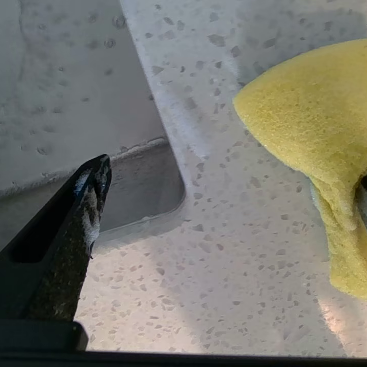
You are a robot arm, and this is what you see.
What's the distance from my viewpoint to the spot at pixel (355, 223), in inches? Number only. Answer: 4.6
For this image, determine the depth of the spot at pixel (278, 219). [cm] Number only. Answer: 15.4
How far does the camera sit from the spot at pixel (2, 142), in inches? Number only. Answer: 14.5
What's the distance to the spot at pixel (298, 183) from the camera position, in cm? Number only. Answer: 14.8
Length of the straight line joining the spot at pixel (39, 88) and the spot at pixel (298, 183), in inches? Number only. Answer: 12.0
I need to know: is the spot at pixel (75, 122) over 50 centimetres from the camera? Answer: nope
